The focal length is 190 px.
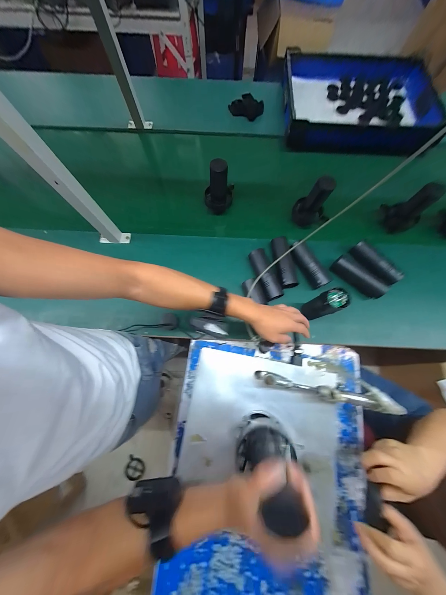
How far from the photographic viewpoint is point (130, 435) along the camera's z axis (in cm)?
51.9

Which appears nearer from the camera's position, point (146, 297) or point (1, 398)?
point (1, 398)

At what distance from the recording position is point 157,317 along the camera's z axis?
583mm

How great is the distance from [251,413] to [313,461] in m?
0.147

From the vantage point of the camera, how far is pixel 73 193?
0.452 meters

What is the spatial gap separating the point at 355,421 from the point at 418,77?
1508mm

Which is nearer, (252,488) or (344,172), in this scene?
(252,488)

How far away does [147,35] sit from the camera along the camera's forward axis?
1361mm

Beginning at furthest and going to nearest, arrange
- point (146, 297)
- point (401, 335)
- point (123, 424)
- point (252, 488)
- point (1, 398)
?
point (401, 335), point (123, 424), point (146, 297), point (252, 488), point (1, 398)

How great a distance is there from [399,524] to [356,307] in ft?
1.507

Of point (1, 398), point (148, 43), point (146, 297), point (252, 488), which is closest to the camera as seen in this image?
point (1, 398)

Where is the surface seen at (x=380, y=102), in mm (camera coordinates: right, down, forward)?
(731, -907, 879)

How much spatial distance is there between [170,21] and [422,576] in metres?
2.304

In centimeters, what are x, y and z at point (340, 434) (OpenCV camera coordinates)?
(32.3, 37.5, 51.9)

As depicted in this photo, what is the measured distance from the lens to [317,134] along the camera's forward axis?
779 millimetres

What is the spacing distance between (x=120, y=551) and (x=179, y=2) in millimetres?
1946

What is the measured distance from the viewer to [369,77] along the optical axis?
884 millimetres

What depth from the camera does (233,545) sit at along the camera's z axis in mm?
452

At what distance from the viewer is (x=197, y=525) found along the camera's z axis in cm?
25.5

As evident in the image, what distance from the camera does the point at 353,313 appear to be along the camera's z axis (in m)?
0.581

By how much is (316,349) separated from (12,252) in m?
0.668

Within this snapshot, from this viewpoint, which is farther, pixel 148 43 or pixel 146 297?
pixel 148 43

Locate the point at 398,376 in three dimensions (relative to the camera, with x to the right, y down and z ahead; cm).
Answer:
(91.6, 41.2, 98.5)
